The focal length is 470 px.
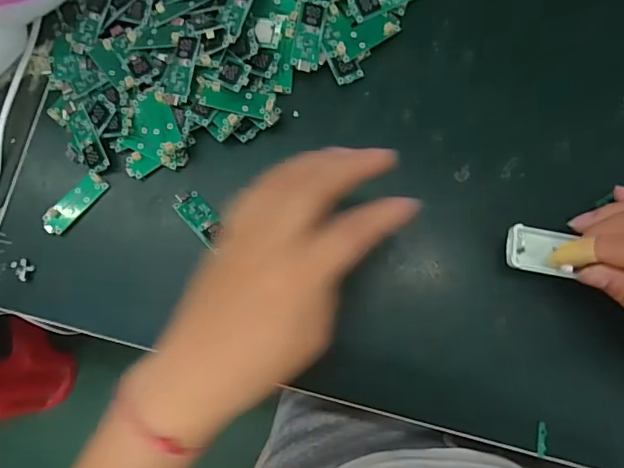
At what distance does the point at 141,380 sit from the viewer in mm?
232

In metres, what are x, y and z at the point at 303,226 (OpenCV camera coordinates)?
(-0.004, -0.004, 0.213)

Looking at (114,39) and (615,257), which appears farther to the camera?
(114,39)

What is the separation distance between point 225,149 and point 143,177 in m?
0.06

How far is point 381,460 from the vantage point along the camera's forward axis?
15.00 inches

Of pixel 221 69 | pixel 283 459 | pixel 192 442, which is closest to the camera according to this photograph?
pixel 192 442

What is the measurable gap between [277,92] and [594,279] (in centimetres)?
22.3

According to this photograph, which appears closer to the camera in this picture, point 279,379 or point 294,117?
point 279,379

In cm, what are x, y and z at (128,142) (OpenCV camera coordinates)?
(-12.8, -6.4, 32.6)

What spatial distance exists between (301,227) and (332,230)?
1.4 centimetres

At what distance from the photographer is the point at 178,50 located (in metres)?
0.31

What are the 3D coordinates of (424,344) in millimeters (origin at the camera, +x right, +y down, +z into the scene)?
(74, 72, 316)

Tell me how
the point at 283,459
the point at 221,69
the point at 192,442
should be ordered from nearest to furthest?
the point at 192,442
the point at 221,69
the point at 283,459

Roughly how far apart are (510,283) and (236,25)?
0.801 feet

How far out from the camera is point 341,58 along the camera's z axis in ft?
1.04

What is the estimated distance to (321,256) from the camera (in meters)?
0.21

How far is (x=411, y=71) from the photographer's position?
32.2 centimetres

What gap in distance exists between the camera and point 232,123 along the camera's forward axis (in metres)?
0.31

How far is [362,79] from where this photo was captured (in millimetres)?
322

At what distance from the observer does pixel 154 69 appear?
0.33 meters

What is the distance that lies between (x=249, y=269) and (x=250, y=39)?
170 millimetres

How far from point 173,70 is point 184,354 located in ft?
0.63

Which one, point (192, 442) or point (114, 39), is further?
point (114, 39)
